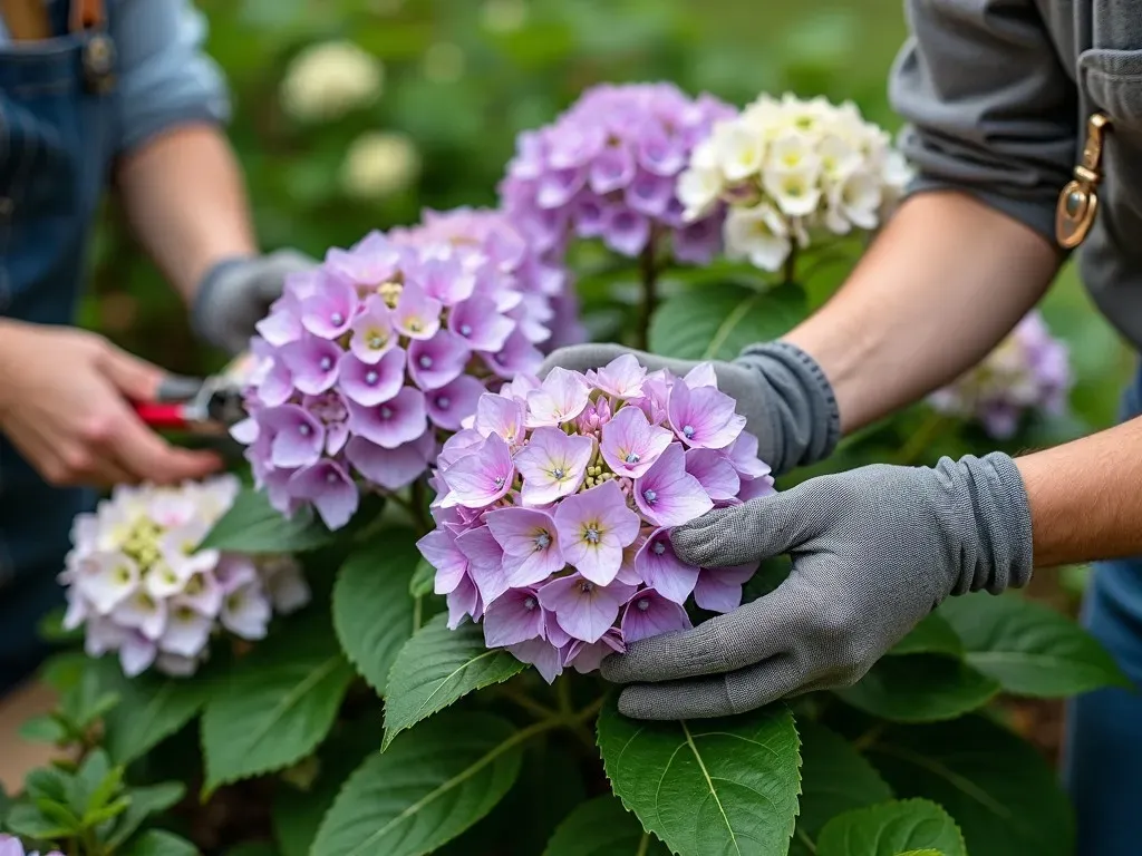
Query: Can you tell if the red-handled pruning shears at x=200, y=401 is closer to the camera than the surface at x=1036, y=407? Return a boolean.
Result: True
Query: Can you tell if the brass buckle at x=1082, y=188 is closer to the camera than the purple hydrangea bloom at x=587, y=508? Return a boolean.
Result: False
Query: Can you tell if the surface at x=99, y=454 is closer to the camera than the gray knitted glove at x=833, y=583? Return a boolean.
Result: False
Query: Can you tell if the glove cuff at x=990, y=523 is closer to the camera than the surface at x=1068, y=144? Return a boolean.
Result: True
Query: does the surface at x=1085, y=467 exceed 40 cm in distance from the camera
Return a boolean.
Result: True
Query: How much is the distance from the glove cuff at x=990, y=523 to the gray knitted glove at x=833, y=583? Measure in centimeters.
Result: Approximately 8.4 cm
